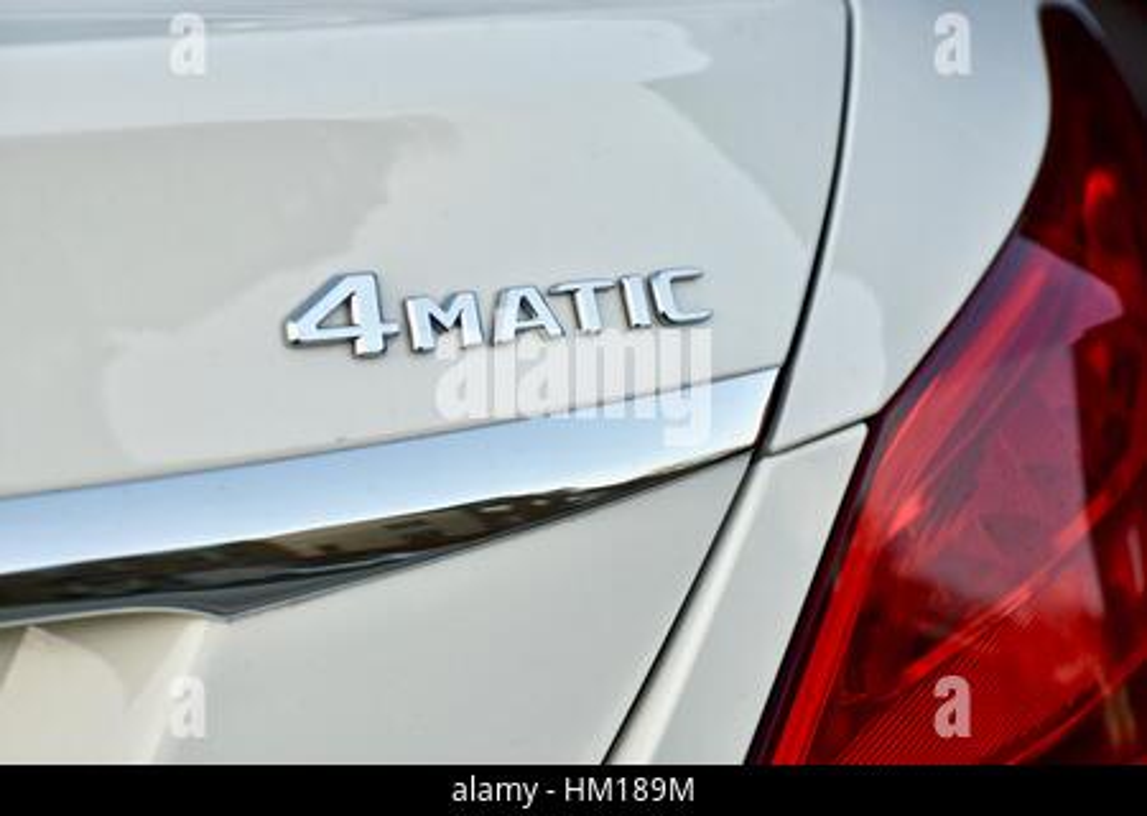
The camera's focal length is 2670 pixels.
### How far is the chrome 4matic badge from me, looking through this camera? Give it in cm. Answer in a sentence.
It's 104.1 cm away.

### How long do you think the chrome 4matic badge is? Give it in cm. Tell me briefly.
Estimated 16.5 cm.

